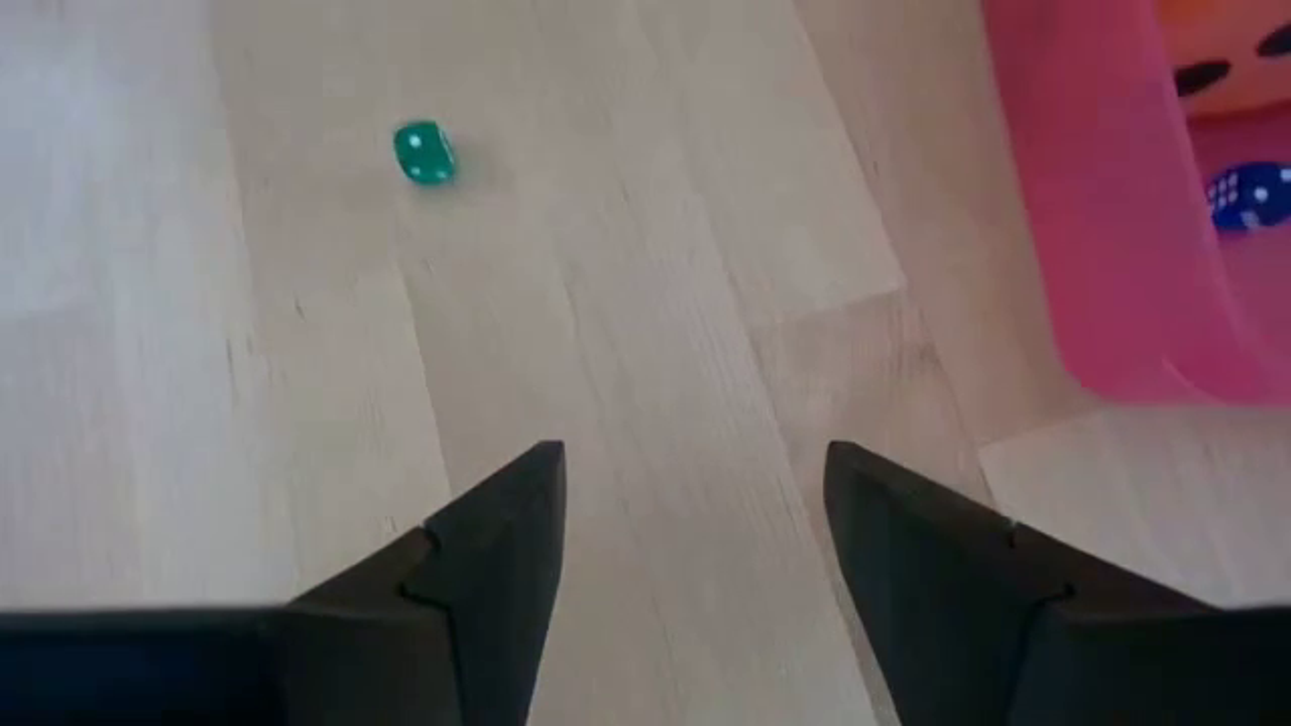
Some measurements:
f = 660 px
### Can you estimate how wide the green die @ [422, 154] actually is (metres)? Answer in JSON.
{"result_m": 0.016}

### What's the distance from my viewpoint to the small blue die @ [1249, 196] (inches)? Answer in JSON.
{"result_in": 6.8}

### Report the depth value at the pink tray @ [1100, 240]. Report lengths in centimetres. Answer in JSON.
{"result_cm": 15.6}

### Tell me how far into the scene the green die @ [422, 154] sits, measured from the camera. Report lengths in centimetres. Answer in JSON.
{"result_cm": 19.2}

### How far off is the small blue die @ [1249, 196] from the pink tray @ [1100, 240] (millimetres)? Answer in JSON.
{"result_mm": 55}

